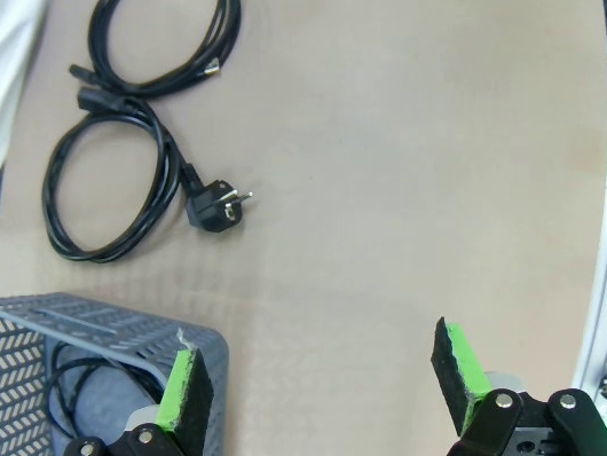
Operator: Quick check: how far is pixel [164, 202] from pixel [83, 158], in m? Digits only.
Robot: 0.111
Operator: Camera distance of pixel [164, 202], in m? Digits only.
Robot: 0.331
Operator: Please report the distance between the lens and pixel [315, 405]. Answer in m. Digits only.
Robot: 0.322
